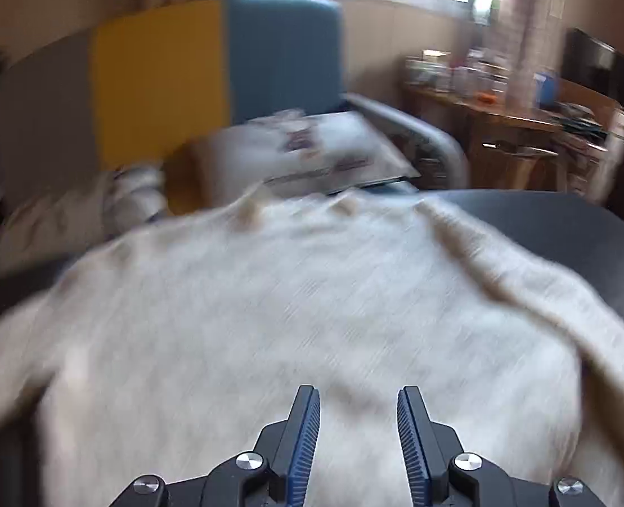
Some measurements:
Q1. How far is the spot at (126, 384) from where the picture was taken?
A1. Roughly 0.191 metres

Q2. Depth to the spot at (513, 146), please.
A2. Roughly 1.166 metres

Q3. Depth-wise, the spot at (169, 68) or the spot at (488, 483): which comes first?
A3. The spot at (488, 483)

Q4. Estimate depth: the spot at (393, 24).
A4. Roughly 1.203 metres

Q5. Compute the norm of the vector from the spot at (211, 357) to the spot at (513, 146).
A5. Roughly 1.374 metres

Q6. Length of the straight line joining the spot at (393, 24) and the spot at (169, 68)?
A6. Roughly 0.931 metres

Q7. What's the camera depth reading for the spot at (211, 357)?
A7. Roughly 0.213 metres

Q8. Where along the depth axis is the spot at (564, 308), counting from the camera?
A8. Roughly 0.234 metres

